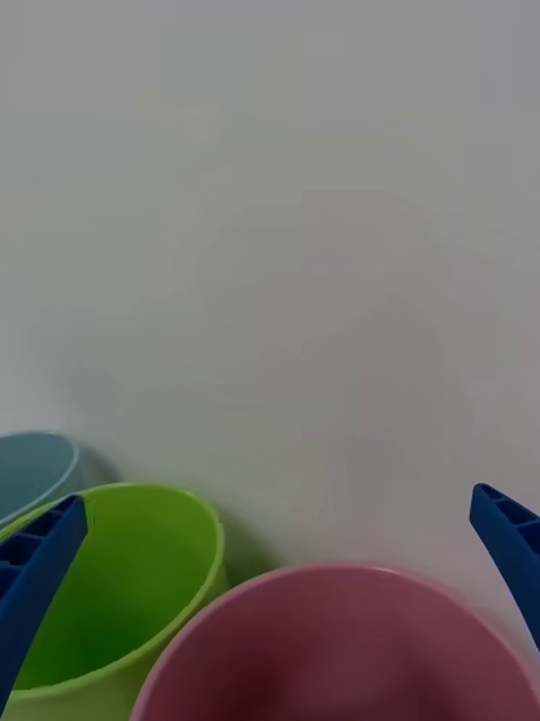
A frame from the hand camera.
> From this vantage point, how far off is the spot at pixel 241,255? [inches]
11.0in
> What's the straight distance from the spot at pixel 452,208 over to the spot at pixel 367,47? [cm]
7.3cm
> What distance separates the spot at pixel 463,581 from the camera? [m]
0.263m
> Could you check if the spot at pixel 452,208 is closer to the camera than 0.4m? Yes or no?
yes
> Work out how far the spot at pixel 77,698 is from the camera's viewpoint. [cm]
23.0cm
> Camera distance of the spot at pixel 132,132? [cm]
29.7cm
